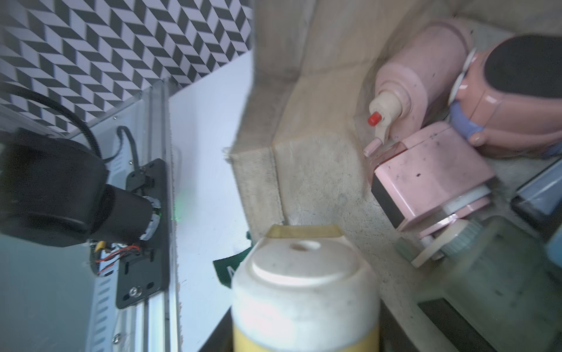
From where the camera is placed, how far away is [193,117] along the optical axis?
0.36 metres

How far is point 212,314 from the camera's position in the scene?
0.22m

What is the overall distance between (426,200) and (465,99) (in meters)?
0.08

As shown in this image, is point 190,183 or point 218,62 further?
point 218,62

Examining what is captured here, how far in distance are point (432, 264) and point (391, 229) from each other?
3.9 centimetres

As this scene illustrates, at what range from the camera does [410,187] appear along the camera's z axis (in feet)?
0.50

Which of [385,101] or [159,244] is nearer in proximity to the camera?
[385,101]

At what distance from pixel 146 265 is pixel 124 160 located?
0.20 metres

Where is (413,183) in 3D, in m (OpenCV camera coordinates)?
(0.099, 0.003, 0.153)

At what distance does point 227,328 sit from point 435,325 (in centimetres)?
16.3

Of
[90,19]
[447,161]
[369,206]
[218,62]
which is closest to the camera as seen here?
[447,161]

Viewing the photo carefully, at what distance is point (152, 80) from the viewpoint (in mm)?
418

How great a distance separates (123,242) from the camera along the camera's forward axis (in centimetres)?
24.8

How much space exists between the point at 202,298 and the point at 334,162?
211 mm

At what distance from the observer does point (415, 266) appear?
17.0 centimetres

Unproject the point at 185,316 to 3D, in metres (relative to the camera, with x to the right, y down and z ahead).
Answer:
(-0.116, 0.146, 0.226)

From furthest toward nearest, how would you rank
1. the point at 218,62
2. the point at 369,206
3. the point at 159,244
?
the point at 218,62 → the point at 159,244 → the point at 369,206

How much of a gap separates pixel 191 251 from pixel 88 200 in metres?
0.12

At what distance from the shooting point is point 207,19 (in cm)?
36.8

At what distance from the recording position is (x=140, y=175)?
30.5 cm

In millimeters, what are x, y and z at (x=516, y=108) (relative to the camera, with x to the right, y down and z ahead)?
(156, -45, 133)

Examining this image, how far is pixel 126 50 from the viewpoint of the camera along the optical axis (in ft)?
1.20
